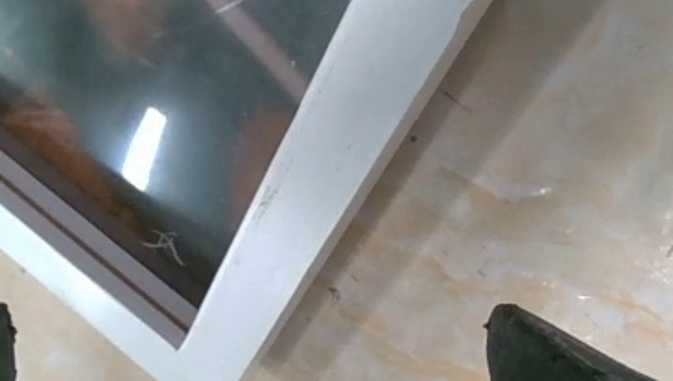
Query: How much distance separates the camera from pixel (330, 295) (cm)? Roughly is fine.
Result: 23
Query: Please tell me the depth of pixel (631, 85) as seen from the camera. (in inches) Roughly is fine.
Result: 6
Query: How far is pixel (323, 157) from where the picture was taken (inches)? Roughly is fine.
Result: 7
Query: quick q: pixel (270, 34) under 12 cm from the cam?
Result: nope
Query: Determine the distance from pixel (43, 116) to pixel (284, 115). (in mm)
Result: 91
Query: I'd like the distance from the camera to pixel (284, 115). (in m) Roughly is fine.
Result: 0.20
